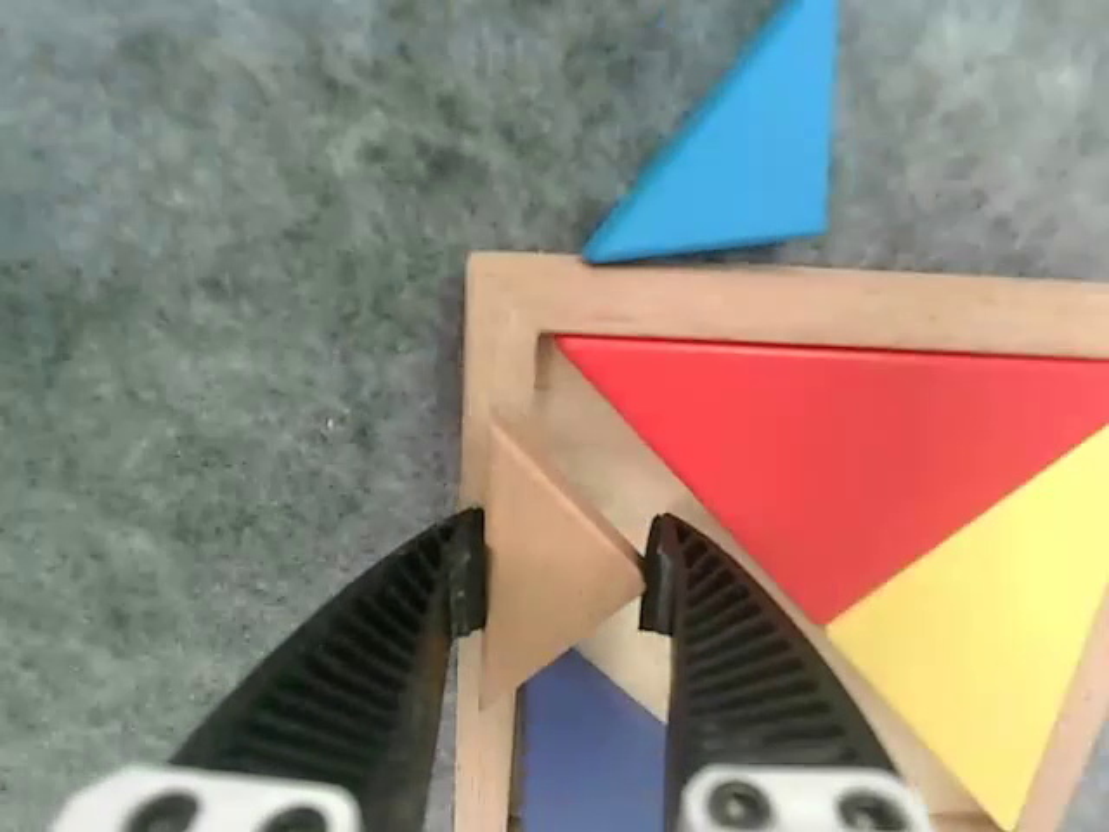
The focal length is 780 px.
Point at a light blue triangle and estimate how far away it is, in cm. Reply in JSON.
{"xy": [745, 156], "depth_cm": 10.5}
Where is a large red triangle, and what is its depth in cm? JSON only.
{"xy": [834, 451], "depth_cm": 12.0}
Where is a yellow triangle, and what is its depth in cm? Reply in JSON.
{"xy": [988, 640], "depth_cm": 13.6}
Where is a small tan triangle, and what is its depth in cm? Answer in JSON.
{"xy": [541, 598], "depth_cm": 11.4}
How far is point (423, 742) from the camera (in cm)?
9.2
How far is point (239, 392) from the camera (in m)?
0.121
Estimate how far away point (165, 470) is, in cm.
12.5
